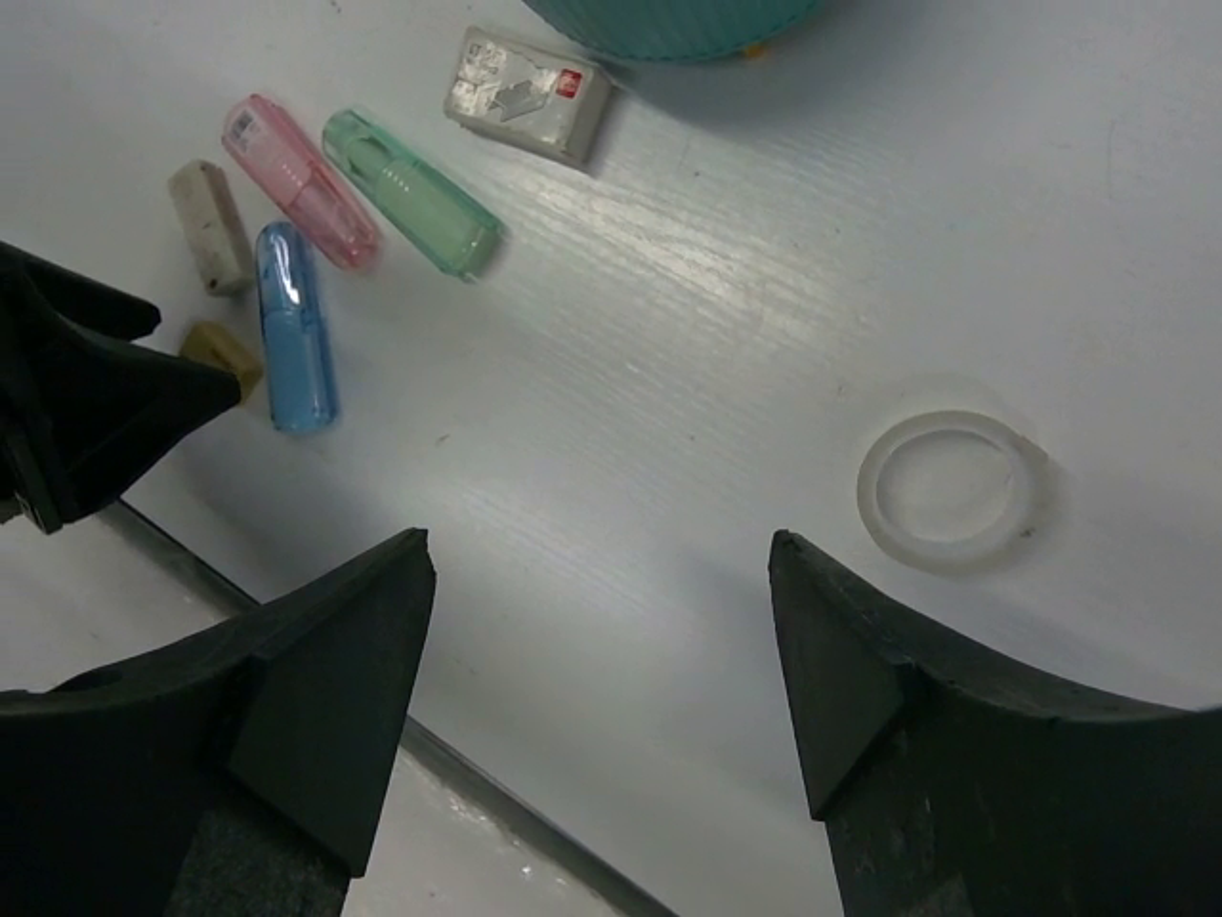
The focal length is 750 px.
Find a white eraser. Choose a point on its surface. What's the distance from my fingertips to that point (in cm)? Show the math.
Where the fingertips would meet: at (598, 549), depth ≈ 14.9 cm
White eraser: at (537, 100), depth ≈ 25.3 cm
Forward = object depth - fingertip depth = 25.3 - 14.9 = 10.4 cm
Right of the fingertips ≈ -2.5 cm
Down from the fingertips ≈ -13.9 cm
Straight-line distance = √(forward² + right² + down²) = √(10.4² + (-2.5)² + (-13.9)²) = 17.5 cm
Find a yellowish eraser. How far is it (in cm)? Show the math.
Location: (210, 344)
Opposite edges: (189, 331), (258, 381)
Size in pixels = √((258 - 189)² + (381 - 331)²) = 85 px
Actual size ≈ 3.6 cm
Depth = focal length × actual size / size in pixels = 750 × 3.6 / 85 = 31.8 cm
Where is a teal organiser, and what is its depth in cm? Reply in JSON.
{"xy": [631, 29], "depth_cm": 20.5}
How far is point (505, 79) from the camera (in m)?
0.257
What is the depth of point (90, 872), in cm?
6.0
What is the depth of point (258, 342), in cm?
31.6
